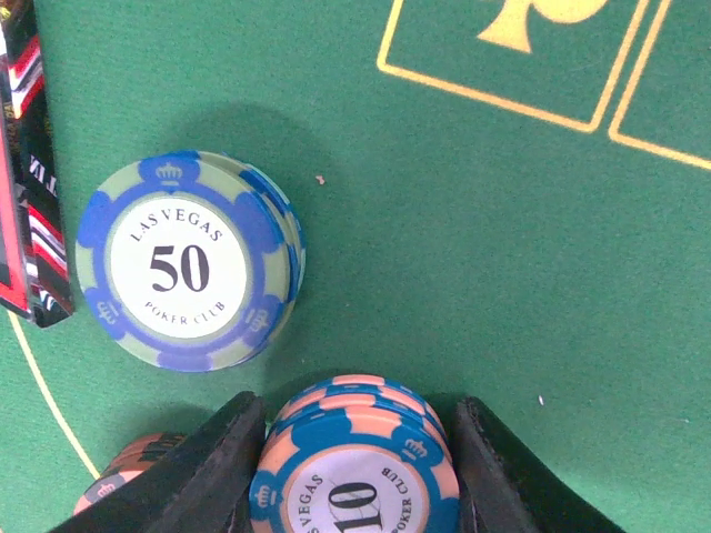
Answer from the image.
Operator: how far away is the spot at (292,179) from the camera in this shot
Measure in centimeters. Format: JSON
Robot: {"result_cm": 8.8}
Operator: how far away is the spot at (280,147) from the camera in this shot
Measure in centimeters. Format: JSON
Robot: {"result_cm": 8.7}
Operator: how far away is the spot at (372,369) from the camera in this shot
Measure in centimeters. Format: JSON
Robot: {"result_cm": 9.5}
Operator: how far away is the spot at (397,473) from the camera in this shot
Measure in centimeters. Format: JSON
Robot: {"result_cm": 7.9}
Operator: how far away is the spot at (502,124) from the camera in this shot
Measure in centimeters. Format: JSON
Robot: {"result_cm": 8.2}
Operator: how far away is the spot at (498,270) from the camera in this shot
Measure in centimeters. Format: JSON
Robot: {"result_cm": 8.8}
